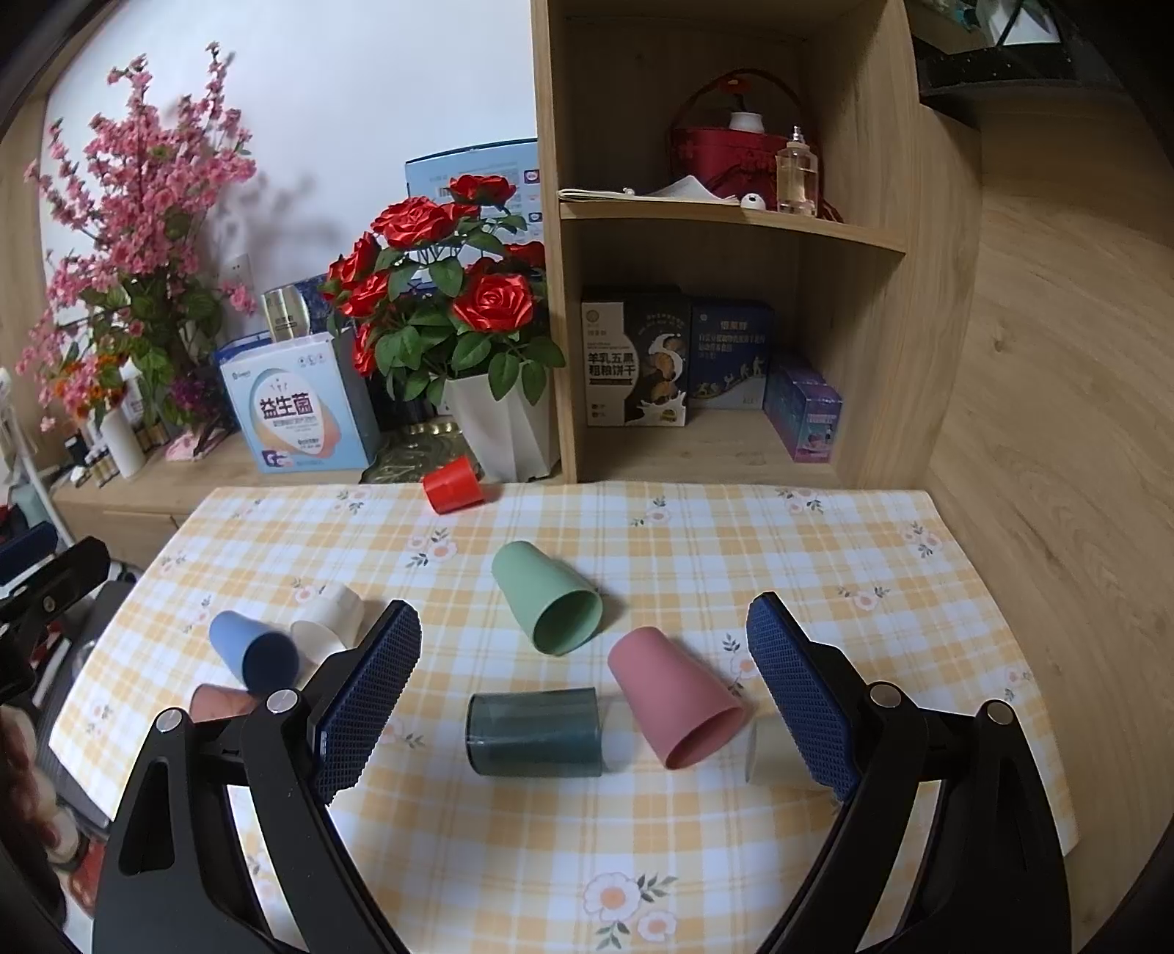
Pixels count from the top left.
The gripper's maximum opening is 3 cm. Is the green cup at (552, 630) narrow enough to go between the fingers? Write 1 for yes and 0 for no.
0
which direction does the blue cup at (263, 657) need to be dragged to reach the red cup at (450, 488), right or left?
right
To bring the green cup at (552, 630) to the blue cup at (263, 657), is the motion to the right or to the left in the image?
left
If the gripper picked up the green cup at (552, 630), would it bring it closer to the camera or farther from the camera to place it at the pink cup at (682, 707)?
closer
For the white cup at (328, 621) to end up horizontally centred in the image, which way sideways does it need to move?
right
